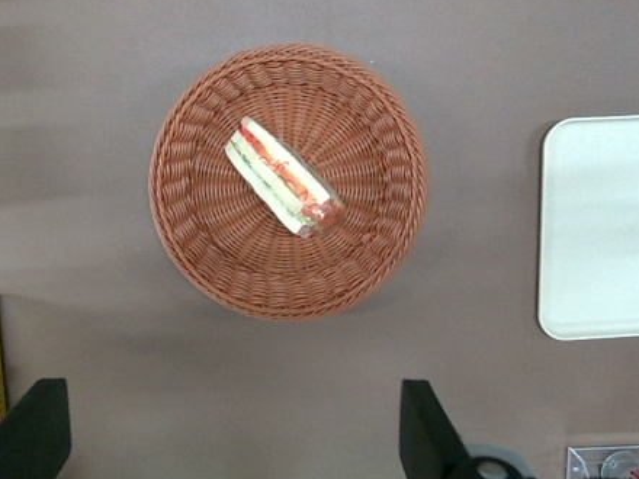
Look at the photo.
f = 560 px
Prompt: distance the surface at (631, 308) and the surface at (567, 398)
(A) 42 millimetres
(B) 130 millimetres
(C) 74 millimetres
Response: B

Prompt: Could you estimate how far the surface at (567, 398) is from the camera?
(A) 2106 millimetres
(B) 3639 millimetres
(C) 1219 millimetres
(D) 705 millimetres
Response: D

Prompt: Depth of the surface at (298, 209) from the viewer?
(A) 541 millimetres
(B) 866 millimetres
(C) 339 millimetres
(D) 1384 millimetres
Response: A

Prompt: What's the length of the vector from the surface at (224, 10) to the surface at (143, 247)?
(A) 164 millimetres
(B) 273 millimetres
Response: B

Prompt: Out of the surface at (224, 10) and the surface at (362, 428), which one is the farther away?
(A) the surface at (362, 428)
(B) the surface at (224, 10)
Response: A

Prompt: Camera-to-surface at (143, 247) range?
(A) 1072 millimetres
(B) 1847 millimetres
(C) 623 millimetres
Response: C

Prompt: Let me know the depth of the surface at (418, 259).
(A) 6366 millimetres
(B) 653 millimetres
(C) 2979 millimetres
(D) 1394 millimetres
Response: B

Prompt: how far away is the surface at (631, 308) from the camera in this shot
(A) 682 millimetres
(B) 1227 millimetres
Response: A

